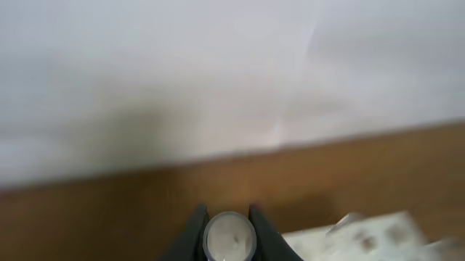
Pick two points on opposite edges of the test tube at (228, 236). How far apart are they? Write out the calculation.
True size ≈ 1.6 cm
Edges: (203, 236), (256, 236)
Size in pixels = 256 - 203 = 53 px
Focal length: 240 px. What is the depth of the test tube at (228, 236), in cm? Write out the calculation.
Depth = focal length × true size / size in pixels = 240 × 1.6 / 53 = 7.2 cm
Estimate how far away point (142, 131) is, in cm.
26.7
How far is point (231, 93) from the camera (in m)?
0.253
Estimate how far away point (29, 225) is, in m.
0.269
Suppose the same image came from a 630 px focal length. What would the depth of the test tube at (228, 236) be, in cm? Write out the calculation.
Depth = focal length × true size / size in pixels = 630 × 1.6 / 53 = 19.0 cm
